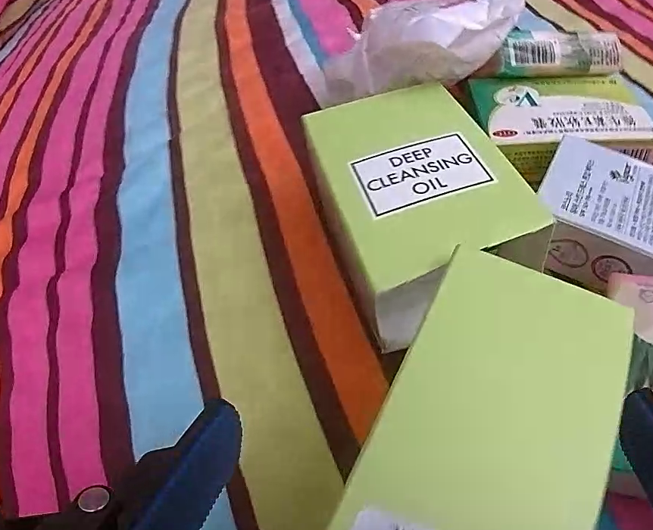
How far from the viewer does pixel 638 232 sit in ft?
0.43

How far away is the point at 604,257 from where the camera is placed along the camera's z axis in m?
0.14

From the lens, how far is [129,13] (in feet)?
1.35

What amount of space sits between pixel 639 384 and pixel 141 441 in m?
0.16

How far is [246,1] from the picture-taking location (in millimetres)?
360

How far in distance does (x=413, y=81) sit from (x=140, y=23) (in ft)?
1.13

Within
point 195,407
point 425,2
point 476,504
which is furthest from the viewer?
point 425,2

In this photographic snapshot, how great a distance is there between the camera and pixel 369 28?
187 mm

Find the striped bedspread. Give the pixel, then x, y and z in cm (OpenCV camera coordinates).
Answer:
(51, 239), at (-15.0, -1.4, 21.9)

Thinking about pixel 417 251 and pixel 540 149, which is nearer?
pixel 417 251

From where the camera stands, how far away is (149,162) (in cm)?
24.0

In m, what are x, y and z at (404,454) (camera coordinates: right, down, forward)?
(0.013, 0.035, 0.079)

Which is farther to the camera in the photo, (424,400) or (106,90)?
(106,90)

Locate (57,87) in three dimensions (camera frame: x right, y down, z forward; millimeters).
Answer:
(-241, -149, 334)

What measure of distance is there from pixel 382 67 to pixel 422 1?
0.04m

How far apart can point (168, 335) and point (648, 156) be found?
218 millimetres

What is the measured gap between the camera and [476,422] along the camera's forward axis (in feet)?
0.27

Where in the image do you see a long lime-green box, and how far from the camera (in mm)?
[490, 451], 77 mm

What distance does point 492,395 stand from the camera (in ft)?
0.28
